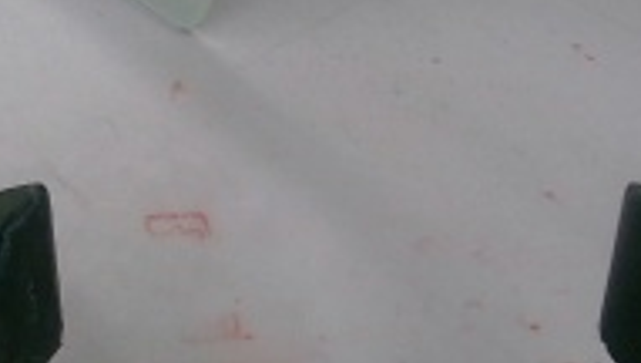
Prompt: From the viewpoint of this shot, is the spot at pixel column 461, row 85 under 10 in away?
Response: yep

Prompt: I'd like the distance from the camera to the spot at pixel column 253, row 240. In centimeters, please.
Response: 15.8 cm

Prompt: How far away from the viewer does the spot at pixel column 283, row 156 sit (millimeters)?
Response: 179 mm

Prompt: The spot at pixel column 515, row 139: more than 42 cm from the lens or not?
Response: nope

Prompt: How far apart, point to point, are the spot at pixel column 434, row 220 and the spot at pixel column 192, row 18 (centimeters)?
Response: 8.5 cm

